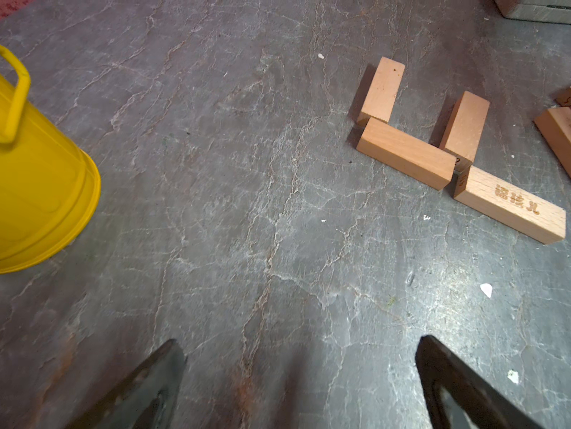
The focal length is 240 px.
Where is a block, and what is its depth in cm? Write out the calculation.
Location: (385, 143)
Endpoints: (363, 132), (452, 176)
Apparent size = √((452 − 363)² + (176 − 132)²) = 99 px
Actual size ≈ 7.6 cm
Depth = focal length × actual size / apparent size = 240 × 7.6 / 99 = 18.4 cm
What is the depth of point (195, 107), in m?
0.208
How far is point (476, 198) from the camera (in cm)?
18.6
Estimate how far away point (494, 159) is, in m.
0.217
